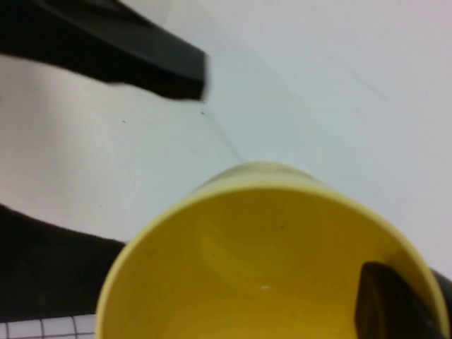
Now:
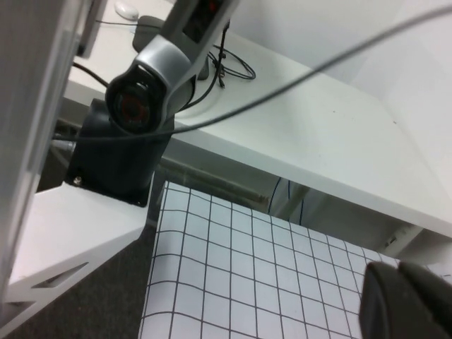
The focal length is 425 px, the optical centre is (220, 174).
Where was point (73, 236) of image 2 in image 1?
out of view
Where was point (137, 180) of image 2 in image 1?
out of view
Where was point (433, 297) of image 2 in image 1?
on the gripper
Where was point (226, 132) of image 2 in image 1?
out of view
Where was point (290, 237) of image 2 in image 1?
out of view
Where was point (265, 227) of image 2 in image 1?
out of view
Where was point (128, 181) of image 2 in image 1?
out of view
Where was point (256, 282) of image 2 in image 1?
out of view
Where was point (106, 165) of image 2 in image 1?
out of view
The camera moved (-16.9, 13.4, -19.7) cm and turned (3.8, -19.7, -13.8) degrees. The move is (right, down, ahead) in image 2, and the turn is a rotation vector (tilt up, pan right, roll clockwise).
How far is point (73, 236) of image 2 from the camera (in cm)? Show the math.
Match in image 1: out of view, so can't triangulate
Estimated depth ≈ 46.5 cm
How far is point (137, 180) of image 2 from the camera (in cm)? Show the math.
Match in image 1: out of view, so can't triangulate
Estimated depth ≈ 49.9 cm
